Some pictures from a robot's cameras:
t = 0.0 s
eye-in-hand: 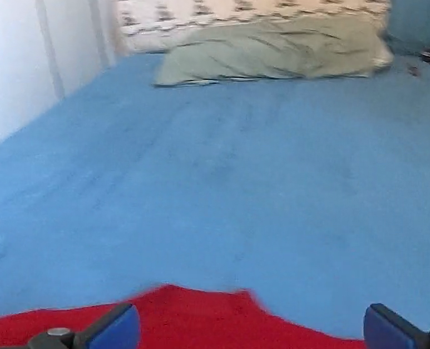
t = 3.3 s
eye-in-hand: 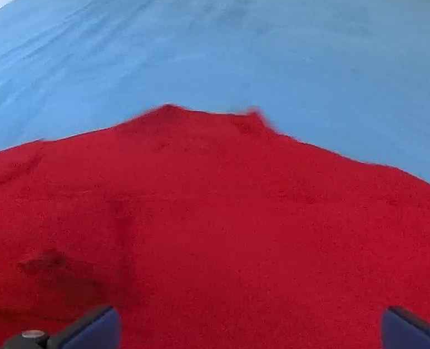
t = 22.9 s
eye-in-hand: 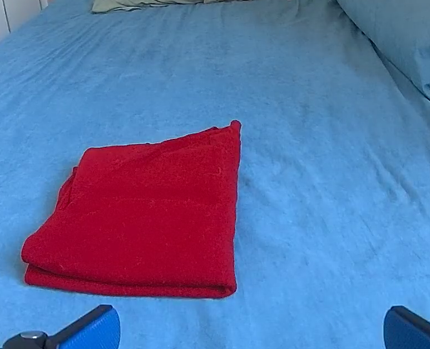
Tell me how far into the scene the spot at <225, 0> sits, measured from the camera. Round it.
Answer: Approximately 55 inches.
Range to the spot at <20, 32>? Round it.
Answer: Approximately 51 inches.
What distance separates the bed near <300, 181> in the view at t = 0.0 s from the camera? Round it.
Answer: Approximately 23 inches.
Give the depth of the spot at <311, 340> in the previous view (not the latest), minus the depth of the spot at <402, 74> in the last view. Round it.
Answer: -24 inches.
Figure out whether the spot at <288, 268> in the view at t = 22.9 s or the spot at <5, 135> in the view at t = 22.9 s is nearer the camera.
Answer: The spot at <288, 268> in the view at t = 22.9 s.
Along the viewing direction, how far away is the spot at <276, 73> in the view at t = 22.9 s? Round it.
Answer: Approximately 34 inches.
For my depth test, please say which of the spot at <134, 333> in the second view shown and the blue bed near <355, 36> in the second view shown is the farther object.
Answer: The blue bed near <355, 36> in the second view shown.
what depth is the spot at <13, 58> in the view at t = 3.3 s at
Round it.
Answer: Approximately 22 inches.
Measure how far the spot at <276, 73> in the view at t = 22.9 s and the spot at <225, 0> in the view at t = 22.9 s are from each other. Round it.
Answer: Approximately 26 inches.
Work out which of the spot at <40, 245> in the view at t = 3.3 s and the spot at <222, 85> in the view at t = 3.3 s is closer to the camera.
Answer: The spot at <40, 245> in the view at t = 3.3 s.
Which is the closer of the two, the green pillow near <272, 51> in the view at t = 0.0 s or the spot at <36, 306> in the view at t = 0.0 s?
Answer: The spot at <36, 306> in the view at t = 0.0 s.
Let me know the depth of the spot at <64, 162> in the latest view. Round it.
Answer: Approximately 25 inches.
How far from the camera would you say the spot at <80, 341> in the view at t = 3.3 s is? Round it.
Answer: Approximately 4 inches.
